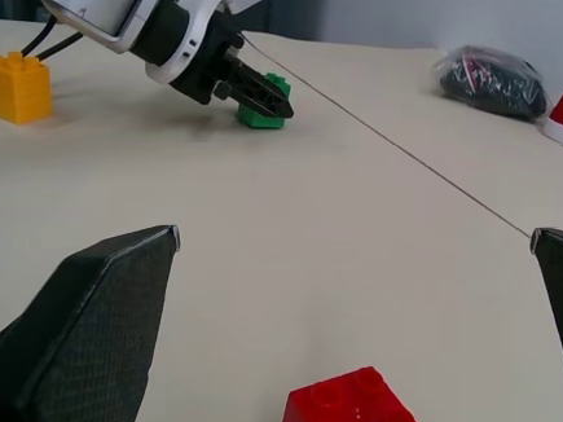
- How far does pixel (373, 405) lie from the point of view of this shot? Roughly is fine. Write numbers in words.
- Six inches
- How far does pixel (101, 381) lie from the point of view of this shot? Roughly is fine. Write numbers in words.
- Three inches
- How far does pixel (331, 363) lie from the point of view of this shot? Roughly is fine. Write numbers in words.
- Eight inches
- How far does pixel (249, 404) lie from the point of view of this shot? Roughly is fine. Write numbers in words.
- Seven inches
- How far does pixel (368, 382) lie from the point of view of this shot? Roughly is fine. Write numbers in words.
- Six inches
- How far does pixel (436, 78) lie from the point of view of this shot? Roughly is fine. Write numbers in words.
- Twenty-five inches
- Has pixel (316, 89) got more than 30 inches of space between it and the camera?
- No
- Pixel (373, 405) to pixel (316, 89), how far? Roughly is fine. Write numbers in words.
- Nineteen inches
